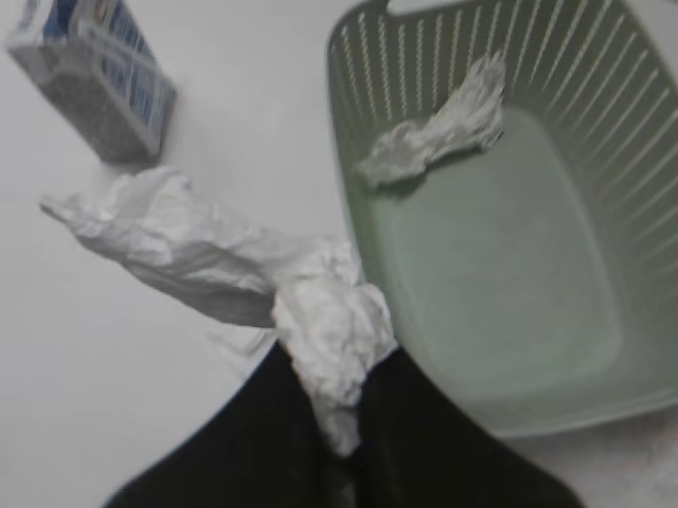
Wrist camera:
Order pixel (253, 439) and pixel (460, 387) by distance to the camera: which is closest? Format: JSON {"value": "pixel (253, 439)"}
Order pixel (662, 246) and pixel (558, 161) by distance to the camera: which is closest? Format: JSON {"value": "pixel (662, 246)"}
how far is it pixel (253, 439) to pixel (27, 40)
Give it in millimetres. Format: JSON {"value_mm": 245}
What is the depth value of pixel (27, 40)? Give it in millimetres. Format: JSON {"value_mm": 239}
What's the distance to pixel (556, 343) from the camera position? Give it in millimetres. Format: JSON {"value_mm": 266}
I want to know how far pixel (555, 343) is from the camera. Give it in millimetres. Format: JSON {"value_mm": 266}
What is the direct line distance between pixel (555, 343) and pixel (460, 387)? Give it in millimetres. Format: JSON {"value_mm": 54}
